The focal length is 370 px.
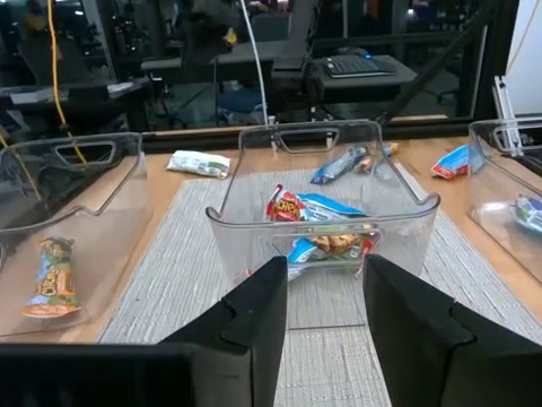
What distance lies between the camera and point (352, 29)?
3244mm

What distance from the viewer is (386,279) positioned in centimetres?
8.4

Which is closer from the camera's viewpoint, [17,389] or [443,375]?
[17,389]

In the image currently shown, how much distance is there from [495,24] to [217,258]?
0.627 metres

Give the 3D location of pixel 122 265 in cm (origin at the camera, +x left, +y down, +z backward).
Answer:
(16.1, 6.7, -40.8)

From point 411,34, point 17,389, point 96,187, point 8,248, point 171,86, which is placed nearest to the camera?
point 17,389

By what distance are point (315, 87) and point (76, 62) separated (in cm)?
174.2

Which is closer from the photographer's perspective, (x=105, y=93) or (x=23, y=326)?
(x=23, y=326)

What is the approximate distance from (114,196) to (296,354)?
23.9 centimetres

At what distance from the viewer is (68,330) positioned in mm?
325

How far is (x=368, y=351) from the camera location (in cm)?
27.1

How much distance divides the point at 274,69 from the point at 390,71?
50.6 centimetres

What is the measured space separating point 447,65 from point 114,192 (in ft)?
2.037

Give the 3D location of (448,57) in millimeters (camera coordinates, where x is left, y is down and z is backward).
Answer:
(-331, -272, -659)

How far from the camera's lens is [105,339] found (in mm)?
310

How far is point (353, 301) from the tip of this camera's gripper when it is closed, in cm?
22.7

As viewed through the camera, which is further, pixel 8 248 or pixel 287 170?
pixel 287 170

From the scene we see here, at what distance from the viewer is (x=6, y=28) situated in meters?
2.250

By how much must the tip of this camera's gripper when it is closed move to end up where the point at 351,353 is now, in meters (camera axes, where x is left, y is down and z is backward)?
(-0.044, 0.093, -0.162)

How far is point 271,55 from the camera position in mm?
994

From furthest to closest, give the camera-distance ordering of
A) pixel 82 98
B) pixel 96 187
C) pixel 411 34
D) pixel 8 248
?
pixel 411 34 > pixel 82 98 > pixel 96 187 > pixel 8 248

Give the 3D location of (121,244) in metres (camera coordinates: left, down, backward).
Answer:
(0.167, 0.046, -0.419)

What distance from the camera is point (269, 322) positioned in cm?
7.0

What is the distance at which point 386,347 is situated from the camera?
84 millimetres

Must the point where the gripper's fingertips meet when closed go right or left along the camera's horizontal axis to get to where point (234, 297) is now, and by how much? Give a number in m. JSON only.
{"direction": "left", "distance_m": 0.025}

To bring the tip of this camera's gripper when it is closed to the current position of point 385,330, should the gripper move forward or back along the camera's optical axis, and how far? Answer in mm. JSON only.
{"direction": "back", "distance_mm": 24}

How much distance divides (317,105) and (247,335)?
0.682 m
